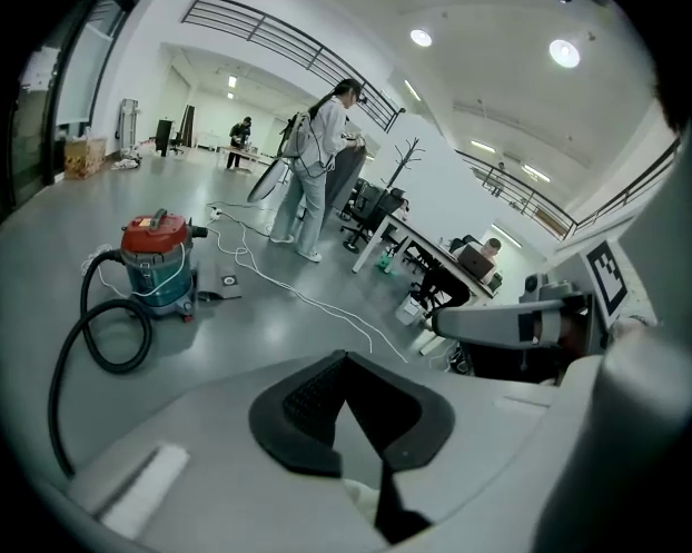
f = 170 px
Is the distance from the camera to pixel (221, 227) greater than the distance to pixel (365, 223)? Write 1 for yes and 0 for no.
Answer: 0
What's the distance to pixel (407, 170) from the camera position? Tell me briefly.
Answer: It's about 12.0 feet away.
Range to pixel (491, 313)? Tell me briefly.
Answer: It's about 0.3 feet away.
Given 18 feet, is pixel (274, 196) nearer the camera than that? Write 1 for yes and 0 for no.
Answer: 1
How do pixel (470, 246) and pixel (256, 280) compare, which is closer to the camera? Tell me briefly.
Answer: Pixel (256, 280) is the nearer one.
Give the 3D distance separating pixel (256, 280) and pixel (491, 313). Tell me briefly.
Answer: My estimate is 4.0 feet.
